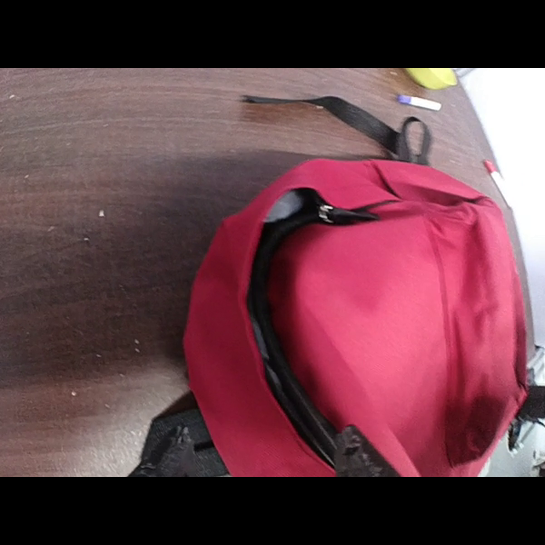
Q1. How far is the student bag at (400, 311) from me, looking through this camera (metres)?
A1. 0.164 m

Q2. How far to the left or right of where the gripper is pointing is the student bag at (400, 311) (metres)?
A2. 0.078 m right

